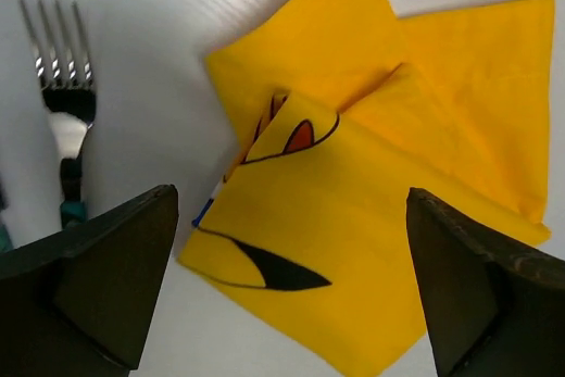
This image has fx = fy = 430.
Tell me the gap between the fingertips and the fork at (65, 74). Give it in inches. Leave out the unit. -> 5.1
What is the depth gap between the gripper fingertips and the cloth at (439, 92), along the approach direction only (inches)? Leave out the unit. -> 4.0
What left-right shift would put the TCP in line with the cloth at (439, 92) (inches)? Leave out the unit. Count right as positive. -> 3.3
